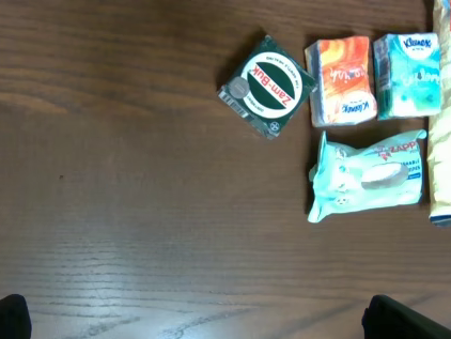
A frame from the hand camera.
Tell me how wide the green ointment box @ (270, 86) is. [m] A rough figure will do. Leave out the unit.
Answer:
0.06
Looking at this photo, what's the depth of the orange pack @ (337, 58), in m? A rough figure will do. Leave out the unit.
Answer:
0.30
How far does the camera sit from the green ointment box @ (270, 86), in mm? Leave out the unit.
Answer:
295
